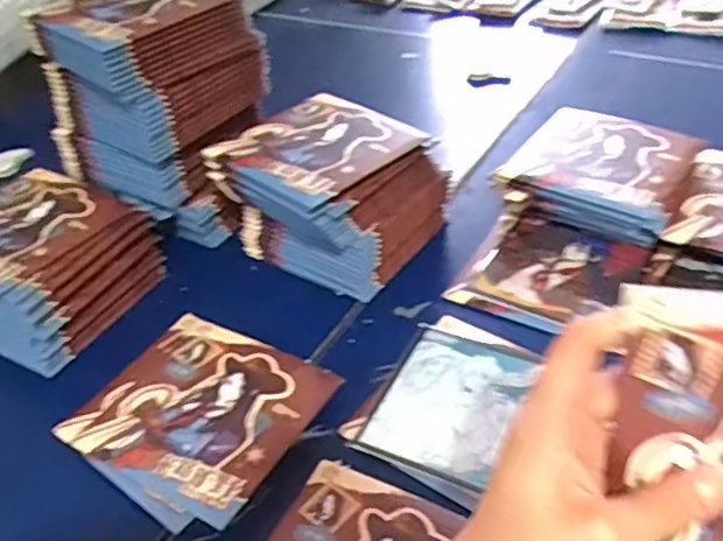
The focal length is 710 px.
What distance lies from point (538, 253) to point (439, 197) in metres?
0.087

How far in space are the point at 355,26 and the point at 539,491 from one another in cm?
83.8

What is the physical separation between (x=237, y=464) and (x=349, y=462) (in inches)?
2.53

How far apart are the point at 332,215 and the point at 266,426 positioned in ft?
0.463

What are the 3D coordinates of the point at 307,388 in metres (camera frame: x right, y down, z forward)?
(-0.033, 0.073, 0.438)

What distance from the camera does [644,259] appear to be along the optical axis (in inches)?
20.39

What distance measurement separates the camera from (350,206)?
0.471m

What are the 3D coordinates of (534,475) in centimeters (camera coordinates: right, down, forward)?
(6.5, 7.6, 26.5)

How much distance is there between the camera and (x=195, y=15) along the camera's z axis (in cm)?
48.9

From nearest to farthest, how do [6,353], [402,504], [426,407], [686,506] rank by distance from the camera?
[686,506]
[402,504]
[426,407]
[6,353]

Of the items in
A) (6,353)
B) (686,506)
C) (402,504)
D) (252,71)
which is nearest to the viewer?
(686,506)

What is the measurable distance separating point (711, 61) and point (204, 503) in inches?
27.67

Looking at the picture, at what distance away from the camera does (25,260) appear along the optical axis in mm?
467

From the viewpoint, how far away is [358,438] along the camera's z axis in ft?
1.373

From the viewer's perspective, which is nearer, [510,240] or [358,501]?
[358,501]

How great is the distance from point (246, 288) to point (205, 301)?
32 millimetres

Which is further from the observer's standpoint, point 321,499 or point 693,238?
point 693,238

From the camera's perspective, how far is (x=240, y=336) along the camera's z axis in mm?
482

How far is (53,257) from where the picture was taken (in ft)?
1.555

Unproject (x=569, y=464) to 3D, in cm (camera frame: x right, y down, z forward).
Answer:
(7.8, 7.3, 26.7)

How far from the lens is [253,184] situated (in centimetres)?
50.0

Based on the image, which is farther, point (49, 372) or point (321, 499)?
point (49, 372)

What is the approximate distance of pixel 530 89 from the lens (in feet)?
2.485
